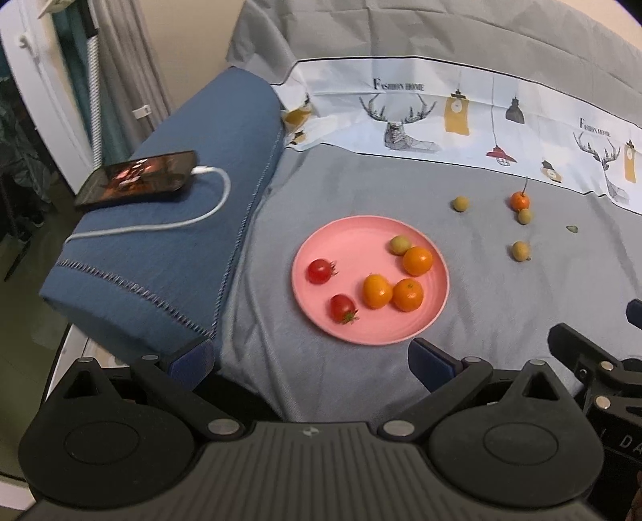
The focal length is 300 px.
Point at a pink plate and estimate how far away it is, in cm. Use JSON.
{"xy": [355, 243], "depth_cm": 41.4}
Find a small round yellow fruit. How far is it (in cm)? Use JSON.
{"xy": [520, 250], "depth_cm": 37.2}
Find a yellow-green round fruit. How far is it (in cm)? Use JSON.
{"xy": [400, 245], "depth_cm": 39.1}
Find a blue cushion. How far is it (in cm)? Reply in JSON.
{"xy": [145, 291], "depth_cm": 23.6}
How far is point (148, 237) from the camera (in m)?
0.258
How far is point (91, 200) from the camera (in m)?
0.270
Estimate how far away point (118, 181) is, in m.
0.287
